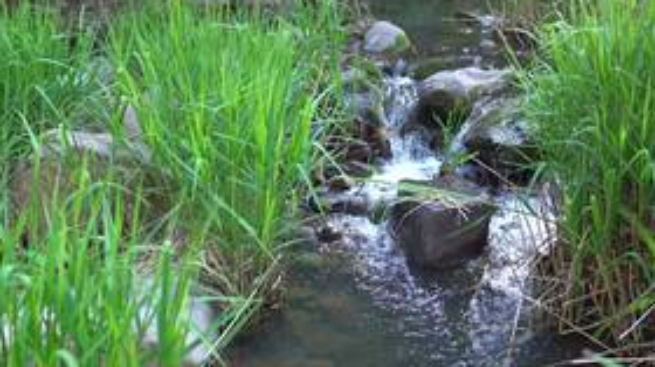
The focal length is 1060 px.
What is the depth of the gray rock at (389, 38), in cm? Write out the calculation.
Edges: (362, 43), (410, 43)
True size ≈ 32.3 cm
Size in the image = 410 - 362 = 48 px
Depth = focal length × true size / size in the image = 1060 × 32.3 / 48 = 713.3 cm
